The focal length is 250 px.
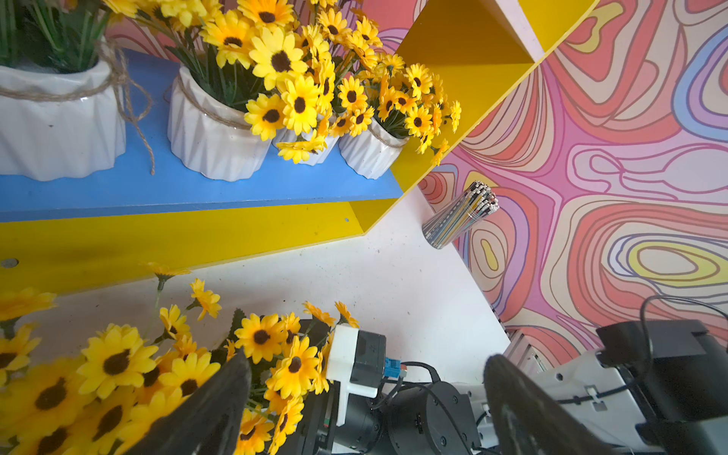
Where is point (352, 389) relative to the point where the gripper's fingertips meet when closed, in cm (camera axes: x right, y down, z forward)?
(-1.1, 8.0, 11.8)

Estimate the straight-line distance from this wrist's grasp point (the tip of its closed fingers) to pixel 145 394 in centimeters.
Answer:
16.2

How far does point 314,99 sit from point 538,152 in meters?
0.683

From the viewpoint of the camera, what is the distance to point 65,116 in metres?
0.158

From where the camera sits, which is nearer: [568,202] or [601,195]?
[601,195]

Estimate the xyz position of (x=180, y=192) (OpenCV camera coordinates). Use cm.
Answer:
(-16.9, -2.7, 23.2)

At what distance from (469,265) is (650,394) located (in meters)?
0.643

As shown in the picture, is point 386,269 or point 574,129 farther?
point 574,129

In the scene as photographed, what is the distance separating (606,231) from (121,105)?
84.5 centimetres

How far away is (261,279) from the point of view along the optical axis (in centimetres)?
37.9

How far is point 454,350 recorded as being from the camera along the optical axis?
53.6 cm

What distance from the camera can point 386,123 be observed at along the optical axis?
14.72 inches

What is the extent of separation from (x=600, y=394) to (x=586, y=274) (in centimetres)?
53.4

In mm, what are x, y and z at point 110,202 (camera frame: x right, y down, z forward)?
(-199, -16, 198)

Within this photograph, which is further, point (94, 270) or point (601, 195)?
point (601, 195)

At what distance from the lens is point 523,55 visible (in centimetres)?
31.7

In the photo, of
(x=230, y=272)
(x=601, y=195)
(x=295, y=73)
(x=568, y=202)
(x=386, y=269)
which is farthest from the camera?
(x=568, y=202)

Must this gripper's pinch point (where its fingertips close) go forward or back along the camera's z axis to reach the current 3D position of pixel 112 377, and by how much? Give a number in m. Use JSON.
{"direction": "forward", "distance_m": 0.049}

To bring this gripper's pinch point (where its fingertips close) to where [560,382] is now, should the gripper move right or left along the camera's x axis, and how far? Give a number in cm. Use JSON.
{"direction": "right", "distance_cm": 18.0}

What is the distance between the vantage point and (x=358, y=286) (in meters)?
0.477

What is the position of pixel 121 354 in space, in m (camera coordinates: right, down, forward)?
(-0.147, 0.074, 0.153)

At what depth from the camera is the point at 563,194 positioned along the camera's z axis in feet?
2.089

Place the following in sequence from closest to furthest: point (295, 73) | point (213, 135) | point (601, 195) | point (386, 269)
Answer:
point (295, 73) < point (213, 135) < point (386, 269) < point (601, 195)

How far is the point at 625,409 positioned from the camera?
0.653ft

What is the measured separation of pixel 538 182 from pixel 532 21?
0.458 metres

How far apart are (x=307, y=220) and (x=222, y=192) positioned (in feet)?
0.733

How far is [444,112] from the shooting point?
1.266 ft
